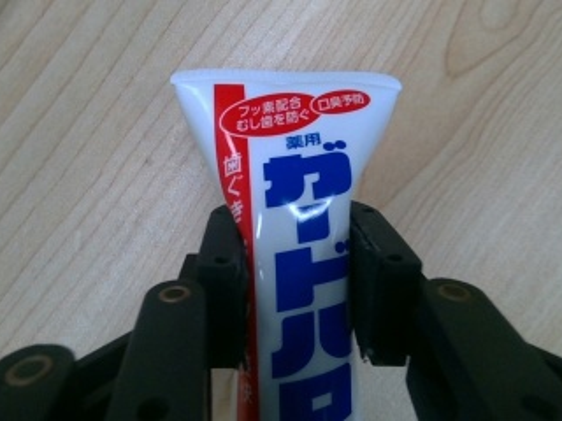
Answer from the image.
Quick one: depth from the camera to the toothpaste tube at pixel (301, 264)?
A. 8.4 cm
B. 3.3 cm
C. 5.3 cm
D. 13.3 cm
A.
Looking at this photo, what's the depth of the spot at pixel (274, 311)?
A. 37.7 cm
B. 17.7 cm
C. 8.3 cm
C.
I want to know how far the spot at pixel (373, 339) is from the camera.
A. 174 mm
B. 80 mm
B.
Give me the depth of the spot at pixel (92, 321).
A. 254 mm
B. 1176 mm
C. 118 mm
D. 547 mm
C.
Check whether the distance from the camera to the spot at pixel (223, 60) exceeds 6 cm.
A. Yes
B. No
A.
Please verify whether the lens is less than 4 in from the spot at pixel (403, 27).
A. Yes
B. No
B.
